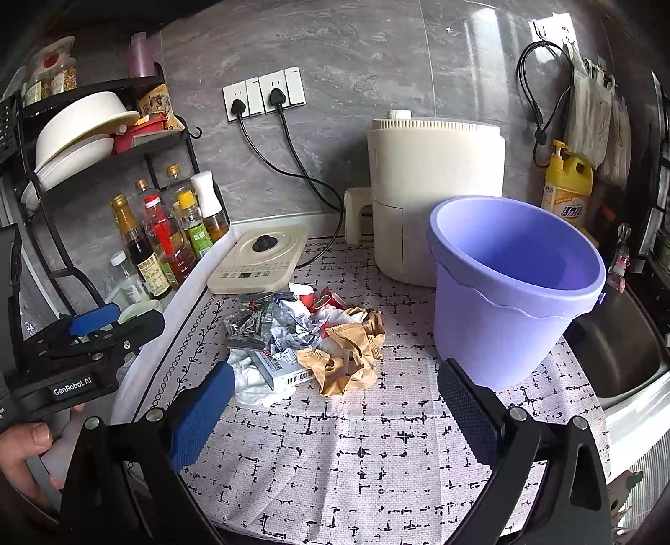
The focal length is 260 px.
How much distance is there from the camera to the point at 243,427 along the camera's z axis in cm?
25.5

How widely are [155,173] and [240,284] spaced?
453 mm

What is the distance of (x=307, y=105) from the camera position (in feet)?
1.404

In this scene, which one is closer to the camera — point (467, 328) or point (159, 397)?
point (467, 328)

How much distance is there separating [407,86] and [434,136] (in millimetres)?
254

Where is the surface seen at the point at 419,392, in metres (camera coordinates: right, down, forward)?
(0.097, 0.119, 0.266)

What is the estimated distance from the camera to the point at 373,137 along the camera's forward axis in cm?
29.9

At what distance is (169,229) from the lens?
0.433 meters

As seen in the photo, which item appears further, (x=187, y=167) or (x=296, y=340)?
(x=187, y=167)

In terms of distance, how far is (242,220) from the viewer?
0.616 meters

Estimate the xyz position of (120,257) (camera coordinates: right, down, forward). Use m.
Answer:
(-0.460, -0.065, 0.409)

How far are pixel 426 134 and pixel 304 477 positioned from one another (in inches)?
15.72

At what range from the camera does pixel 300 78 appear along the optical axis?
1.262ft

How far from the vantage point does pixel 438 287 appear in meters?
0.252

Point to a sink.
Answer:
[624, 348]

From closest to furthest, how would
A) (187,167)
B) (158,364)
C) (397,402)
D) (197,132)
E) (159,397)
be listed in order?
1. (397,402)
2. (159,397)
3. (158,364)
4. (197,132)
5. (187,167)

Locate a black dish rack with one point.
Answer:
(129, 158)

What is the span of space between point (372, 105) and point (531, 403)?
560mm

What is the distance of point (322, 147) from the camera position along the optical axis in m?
0.485
